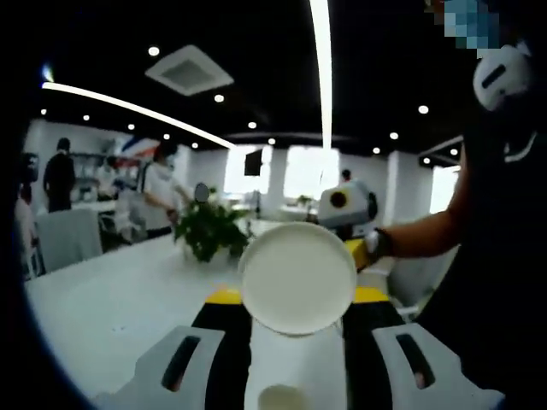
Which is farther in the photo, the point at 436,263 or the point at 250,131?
the point at 250,131

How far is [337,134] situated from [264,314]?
498.4cm

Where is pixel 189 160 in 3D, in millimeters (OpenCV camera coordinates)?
(-3807, -1866, 5835)

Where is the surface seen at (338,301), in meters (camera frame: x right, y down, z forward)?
(0.022, 0.042, 0.074)

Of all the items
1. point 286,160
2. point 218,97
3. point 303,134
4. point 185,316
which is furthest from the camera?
point 286,160

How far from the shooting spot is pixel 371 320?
0.207 feet

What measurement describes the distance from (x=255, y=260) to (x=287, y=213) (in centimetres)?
339.6

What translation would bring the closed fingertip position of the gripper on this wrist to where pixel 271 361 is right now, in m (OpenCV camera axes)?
(-0.046, 0.310, 0.196)

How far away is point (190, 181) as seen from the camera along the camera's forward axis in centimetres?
599.1

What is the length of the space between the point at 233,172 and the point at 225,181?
41.2 cm

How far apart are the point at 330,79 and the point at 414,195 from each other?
396.5 cm

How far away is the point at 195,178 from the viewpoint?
5.964 metres

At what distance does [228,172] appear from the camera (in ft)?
19.462

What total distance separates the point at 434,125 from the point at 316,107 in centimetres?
260.8

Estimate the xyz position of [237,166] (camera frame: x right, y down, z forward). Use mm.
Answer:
(-1842, -1495, 5860)

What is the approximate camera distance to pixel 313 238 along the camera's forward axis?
3.63 inches

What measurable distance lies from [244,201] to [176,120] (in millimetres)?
2971

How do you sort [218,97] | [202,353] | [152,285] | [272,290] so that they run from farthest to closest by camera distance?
[218,97]
[152,285]
[272,290]
[202,353]

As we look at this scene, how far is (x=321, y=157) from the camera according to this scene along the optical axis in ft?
17.503

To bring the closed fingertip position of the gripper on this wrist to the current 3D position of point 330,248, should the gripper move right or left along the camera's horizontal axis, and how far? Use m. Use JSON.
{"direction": "right", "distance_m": 0.022}

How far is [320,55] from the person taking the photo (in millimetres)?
1423

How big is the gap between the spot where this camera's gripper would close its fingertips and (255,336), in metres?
0.418

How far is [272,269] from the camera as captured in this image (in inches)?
3.27

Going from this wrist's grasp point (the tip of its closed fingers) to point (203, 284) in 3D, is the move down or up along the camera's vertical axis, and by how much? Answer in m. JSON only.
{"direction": "down", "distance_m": 0.246}

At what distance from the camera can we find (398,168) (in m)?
4.306

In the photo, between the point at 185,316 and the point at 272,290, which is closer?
the point at 272,290

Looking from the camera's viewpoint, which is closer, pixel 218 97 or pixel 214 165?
pixel 218 97
